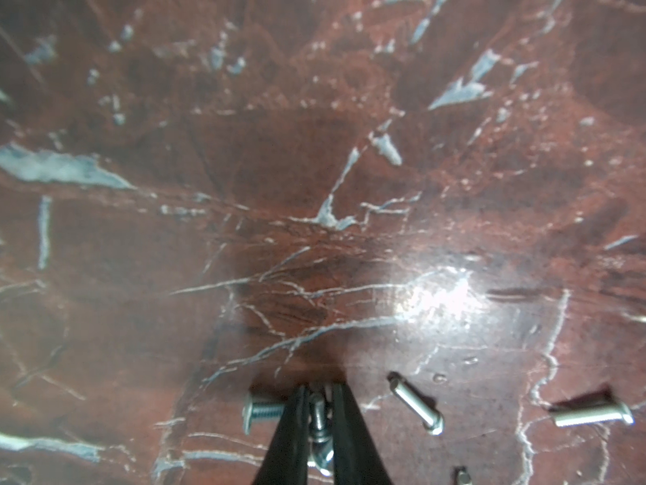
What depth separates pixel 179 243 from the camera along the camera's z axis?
0.251 ft

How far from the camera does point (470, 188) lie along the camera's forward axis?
72 millimetres

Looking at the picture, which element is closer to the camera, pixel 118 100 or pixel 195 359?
pixel 118 100

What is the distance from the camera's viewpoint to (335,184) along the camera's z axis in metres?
0.071

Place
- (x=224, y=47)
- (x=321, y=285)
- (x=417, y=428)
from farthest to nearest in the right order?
(x=417, y=428), (x=321, y=285), (x=224, y=47)

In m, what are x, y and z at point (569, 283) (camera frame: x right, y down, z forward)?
(0.074, 0.012, 0.082)

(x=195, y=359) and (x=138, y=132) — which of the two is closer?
(x=138, y=132)

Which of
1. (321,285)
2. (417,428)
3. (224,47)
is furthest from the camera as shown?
(417,428)

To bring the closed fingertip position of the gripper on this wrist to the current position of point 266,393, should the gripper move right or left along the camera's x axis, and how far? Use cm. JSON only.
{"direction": "left", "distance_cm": 1.9}

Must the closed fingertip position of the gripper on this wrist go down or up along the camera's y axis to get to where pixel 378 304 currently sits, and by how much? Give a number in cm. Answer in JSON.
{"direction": "up", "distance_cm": 3.3}

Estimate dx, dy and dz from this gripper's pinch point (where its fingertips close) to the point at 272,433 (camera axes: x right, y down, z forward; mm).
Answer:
(-18, 17, 7)

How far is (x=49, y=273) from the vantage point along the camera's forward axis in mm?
79

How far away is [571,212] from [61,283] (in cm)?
14.8

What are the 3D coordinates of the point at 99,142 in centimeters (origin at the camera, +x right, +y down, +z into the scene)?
(-5.6, -2.4, 6.7)

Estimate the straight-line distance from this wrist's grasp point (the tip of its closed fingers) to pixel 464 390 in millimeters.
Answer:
51

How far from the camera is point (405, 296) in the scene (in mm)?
83

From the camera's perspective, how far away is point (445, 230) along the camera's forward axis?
0.076 meters

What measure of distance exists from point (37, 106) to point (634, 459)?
0.744 feet

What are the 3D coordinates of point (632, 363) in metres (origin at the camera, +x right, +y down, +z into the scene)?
(0.105, 0.038, 0.093)

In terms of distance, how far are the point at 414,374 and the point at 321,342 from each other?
1.35 inches

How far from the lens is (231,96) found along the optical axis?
0.211 ft

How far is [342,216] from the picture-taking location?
0.074m

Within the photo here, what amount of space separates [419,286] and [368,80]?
2.14 inches

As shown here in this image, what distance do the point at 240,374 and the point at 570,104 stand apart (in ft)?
0.385

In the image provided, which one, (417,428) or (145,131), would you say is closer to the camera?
(145,131)

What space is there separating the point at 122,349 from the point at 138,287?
0.079 feet

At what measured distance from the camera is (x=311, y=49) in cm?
6.1
